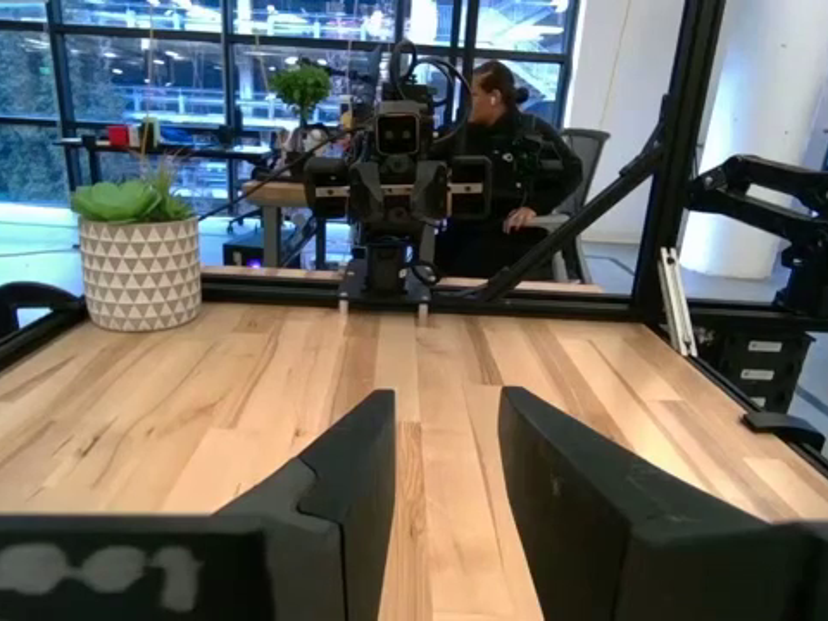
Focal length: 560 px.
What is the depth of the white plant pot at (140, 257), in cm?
64.5
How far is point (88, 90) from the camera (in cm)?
387.5
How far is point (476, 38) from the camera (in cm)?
396.1
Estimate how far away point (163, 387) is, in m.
0.53
